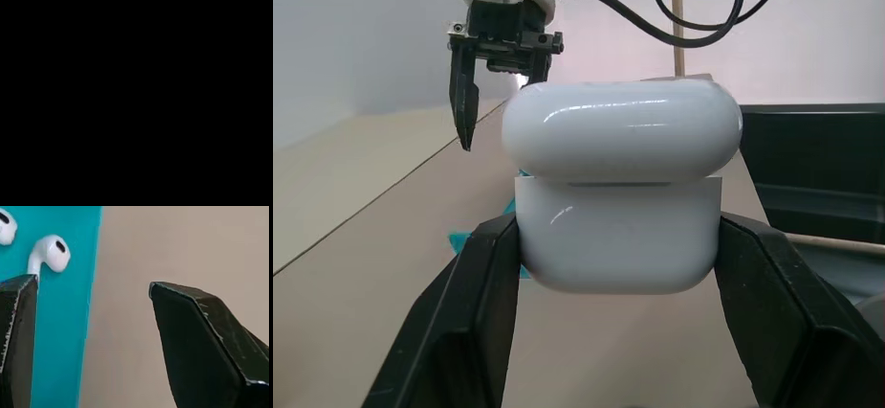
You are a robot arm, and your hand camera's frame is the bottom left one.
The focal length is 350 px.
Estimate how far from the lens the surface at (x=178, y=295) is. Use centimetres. 8.7 cm
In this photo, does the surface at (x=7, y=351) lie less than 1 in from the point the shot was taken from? No
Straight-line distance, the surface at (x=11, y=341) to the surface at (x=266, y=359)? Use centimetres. 4.9 cm
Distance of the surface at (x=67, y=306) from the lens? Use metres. 0.169 m
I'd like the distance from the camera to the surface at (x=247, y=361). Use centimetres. 7.1 cm
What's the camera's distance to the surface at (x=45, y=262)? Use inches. 6.4 in
